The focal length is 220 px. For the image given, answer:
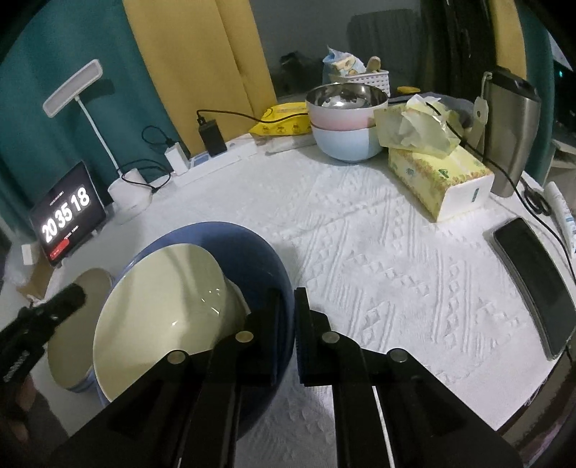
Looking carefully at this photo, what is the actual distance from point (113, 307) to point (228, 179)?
295 millimetres

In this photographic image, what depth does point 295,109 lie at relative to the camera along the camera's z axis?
1.222 feet

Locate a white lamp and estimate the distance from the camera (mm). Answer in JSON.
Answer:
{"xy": [126, 194], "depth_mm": 391}

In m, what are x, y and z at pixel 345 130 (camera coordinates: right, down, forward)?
(0.075, -0.132, 0.250)

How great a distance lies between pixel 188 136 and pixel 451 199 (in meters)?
0.48

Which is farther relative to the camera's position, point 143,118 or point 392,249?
point 143,118

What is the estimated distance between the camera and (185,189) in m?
0.40

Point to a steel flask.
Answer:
(511, 133)

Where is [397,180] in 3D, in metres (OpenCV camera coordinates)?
(0.149, -0.073, 0.262)

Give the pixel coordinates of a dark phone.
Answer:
(536, 288)

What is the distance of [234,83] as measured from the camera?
1.159 ft

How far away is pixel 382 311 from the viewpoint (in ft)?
0.53

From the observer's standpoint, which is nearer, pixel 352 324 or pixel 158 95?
pixel 352 324

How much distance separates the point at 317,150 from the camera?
0.37m

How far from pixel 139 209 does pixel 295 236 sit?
0.36 metres

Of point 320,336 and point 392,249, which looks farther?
point 392,249

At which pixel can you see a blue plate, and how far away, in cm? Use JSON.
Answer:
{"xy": [230, 245], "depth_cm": 15.6}

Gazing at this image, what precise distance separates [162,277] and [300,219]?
16.6cm

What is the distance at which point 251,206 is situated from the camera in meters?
0.30

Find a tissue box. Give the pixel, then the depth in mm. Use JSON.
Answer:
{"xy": [439, 176], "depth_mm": 173}

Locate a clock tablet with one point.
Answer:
[68,212]

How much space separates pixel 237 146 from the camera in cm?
41.1

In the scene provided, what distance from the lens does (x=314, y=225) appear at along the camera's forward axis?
24.9cm
